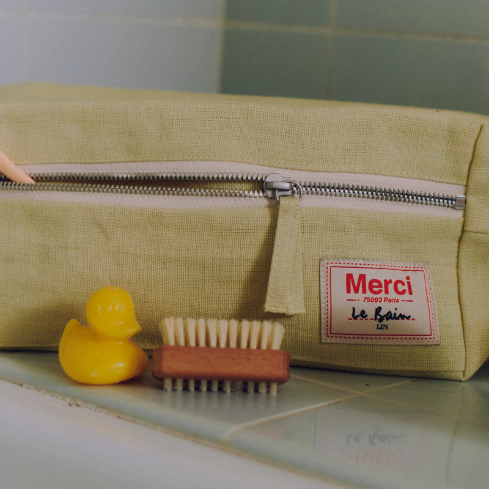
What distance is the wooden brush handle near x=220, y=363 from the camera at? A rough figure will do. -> The camera is 16 inches from the wooden brush handle near x=220, y=363.
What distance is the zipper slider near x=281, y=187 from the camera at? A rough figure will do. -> The camera is 18 inches from the zipper slider near x=281, y=187.
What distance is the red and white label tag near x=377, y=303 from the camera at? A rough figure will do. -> The camera is 18 inches from the red and white label tag near x=377, y=303.
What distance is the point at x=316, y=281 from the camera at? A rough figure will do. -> The camera is 18 inches from the point at x=316, y=281.
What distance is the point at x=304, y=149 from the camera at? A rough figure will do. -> The camera is 18 inches from the point at x=304, y=149.
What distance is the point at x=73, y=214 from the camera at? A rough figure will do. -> The camera is 18 inches from the point at x=73, y=214.
